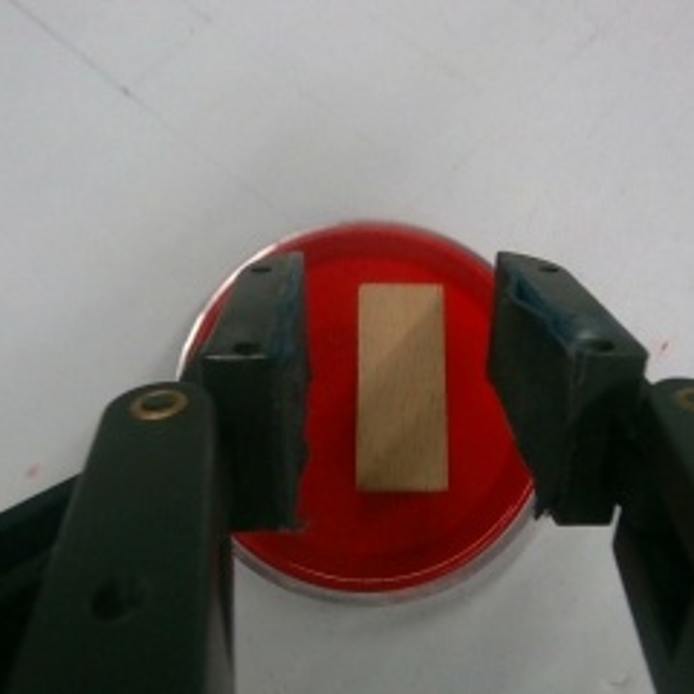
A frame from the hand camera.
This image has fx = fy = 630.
- From the round red ink dish at pixel (386,545), is the small wooden block at pixel (403,397) down or up in the frame?
[1] up
[2] down
- 1
- Looking at this image, is the small wooden block at pixel (403,397) narrow enough for a gripper whose fingers open to 3 centimeters?
[1] No
[2] Yes
- 2
